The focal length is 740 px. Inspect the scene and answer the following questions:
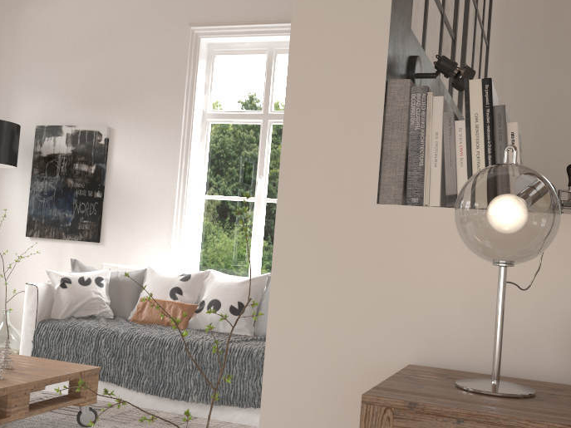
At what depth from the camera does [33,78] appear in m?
6.07

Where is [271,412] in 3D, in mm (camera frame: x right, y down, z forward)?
(-31, 441, 1631)

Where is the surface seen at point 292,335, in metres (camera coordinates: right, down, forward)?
(0.02, 0.27, 1.63)

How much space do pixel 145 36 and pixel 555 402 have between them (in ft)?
16.6

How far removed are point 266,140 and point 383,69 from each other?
12.9 feet

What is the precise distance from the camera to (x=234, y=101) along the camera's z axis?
566 centimetres

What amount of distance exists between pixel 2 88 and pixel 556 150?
14.4 feet

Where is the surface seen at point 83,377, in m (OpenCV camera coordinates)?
(-0.99, 0.80, 3.61)

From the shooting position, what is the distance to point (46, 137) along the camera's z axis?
5.93m

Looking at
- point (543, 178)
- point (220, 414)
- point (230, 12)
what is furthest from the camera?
point (230, 12)

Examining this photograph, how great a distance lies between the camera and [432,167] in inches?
61.5

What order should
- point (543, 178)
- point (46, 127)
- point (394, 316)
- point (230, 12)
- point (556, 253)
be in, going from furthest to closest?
point (46, 127)
point (230, 12)
point (394, 316)
point (556, 253)
point (543, 178)

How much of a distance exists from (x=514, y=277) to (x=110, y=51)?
4935mm

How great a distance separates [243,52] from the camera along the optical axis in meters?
5.64

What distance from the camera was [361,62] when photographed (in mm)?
1620

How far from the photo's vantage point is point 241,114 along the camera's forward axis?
5587 millimetres

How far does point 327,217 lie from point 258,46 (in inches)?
164

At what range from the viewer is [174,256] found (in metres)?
5.51

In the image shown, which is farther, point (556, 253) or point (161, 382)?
point (161, 382)

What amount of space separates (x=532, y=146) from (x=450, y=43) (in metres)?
1.80

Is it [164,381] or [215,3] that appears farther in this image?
[215,3]

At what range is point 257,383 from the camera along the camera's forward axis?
3937 mm

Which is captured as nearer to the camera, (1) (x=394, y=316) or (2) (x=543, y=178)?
(2) (x=543, y=178)
